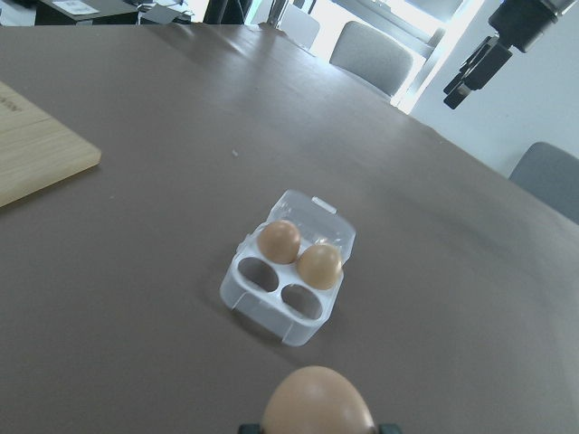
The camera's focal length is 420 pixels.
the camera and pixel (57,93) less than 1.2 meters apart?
yes
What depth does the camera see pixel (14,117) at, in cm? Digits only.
41.4
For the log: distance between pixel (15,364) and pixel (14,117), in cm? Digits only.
26.4
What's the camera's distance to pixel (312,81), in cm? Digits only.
104.7
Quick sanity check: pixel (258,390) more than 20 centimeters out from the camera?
yes
